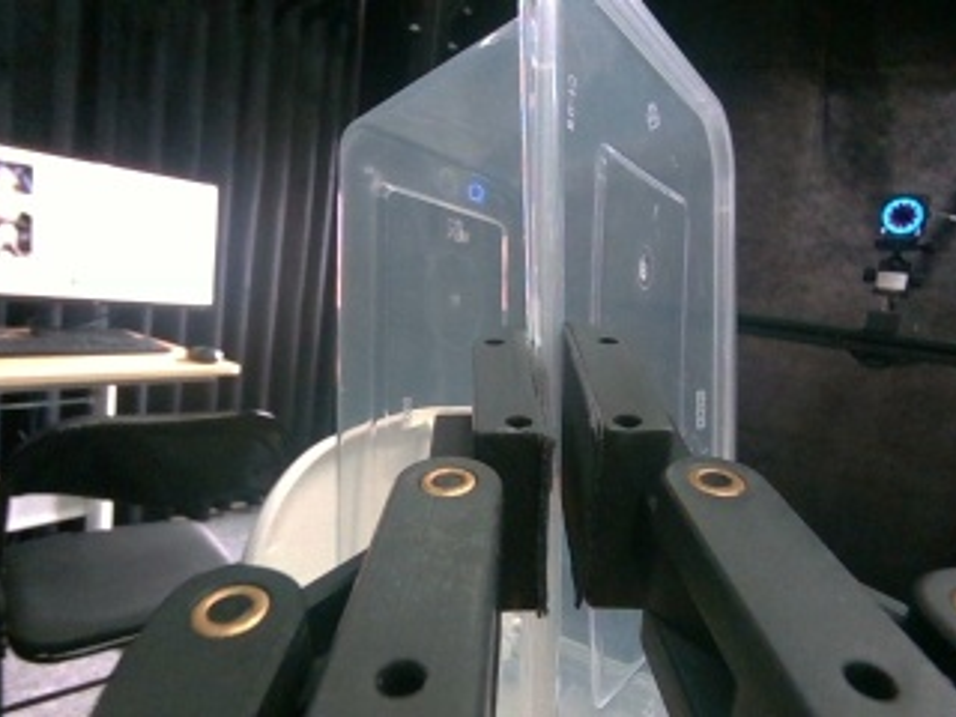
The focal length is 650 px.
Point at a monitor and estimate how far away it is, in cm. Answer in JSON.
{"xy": [73, 228], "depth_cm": 160.6}
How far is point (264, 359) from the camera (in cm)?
232.5
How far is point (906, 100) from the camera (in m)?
1.122
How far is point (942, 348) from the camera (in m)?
1.012
